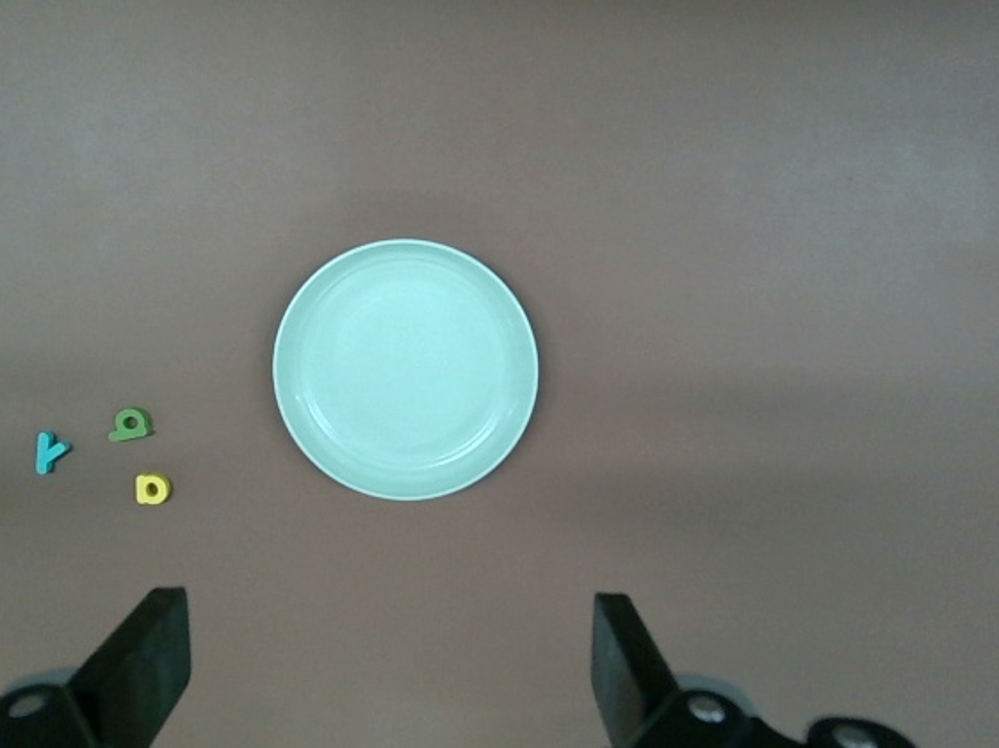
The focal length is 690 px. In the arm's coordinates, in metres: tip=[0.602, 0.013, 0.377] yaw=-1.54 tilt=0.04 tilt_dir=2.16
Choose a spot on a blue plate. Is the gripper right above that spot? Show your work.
Blue plate: at (405, 362)
Where the gripper would land: (438, 369)
Offset right in the picture ≈ -0.026 m
Offset up in the picture ≈ 0.006 m
Picture right, in the arm's axes = (cos(yaw), sin(yaw)) = (cos(-1.54), sin(-1.54)) = (0.031, -1.000)
Picture up, in the arm's axes = (-sin(yaw), cos(yaw)) = (1.000, 0.031)
Move = offset right * picture right + offset up * picture up = -0.026 * (0.031, -1.000) + 0.006 * (1.000, 0.031) = (0.005, 0.026) m
Target = tip + move = (0.602, 0.013) + (0.005, 0.026) = (0.607, 0.039) m
Distance to move = sqrt(0.005^2 + 0.026^2) = 0.026 m
Lined up (within 0.02 m)? 0.026 >= 0.02, so no
